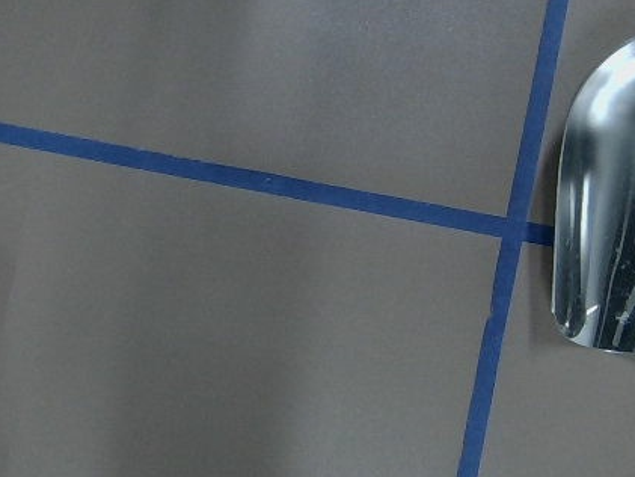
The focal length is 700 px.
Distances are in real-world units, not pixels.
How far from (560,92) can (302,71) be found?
0.128 meters

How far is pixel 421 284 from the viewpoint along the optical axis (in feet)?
1.128

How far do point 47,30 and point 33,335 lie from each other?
0.154 metres

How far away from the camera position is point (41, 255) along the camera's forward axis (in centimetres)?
34.8

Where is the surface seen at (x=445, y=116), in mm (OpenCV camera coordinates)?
(63, -60, 348)

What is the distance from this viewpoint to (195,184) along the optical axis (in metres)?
0.349

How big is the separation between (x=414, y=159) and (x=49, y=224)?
185 millimetres

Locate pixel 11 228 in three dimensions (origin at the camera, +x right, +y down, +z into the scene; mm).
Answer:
(-154, -5, 349)

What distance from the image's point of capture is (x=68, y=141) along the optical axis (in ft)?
1.153

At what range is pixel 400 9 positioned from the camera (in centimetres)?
35.2

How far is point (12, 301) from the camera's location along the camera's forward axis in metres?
0.347

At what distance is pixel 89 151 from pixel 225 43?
87 millimetres

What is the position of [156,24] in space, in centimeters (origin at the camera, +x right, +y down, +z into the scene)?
(-8.1, -10.7, 35.4)

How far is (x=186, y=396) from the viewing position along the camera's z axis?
1.125 ft

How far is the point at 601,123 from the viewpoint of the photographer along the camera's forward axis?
0.316m

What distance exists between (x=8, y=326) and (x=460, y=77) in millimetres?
257

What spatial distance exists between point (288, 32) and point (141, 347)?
174 millimetres

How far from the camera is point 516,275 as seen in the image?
1.125 ft
